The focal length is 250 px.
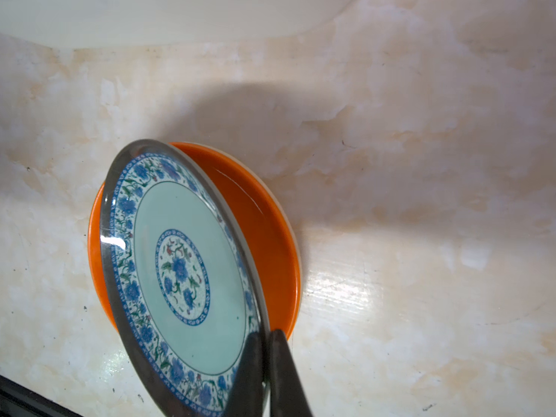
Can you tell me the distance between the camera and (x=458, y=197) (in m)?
0.137

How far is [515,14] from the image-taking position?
0.118 metres

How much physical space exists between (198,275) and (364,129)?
120 mm

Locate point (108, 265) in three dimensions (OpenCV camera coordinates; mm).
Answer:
(-119, 37, 173)

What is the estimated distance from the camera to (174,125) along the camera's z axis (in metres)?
0.169

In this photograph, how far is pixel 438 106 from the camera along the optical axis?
131mm

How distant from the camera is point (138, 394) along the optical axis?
0.226m

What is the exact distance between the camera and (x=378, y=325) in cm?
16.0

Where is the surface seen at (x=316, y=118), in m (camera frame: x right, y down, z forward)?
(0.022, -0.049, 0.146)

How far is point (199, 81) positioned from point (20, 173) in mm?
193

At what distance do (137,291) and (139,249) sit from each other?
2.9 centimetres

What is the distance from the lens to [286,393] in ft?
0.218

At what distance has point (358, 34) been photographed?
13.3 centimetres

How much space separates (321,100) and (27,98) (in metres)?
0.239

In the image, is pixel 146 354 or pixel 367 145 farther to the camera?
pixel 146 354

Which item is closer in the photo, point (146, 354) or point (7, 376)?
point (146, 354)

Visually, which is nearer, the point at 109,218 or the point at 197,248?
the point at 197,248

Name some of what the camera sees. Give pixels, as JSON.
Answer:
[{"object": "orange plate", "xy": [267, 227]}]
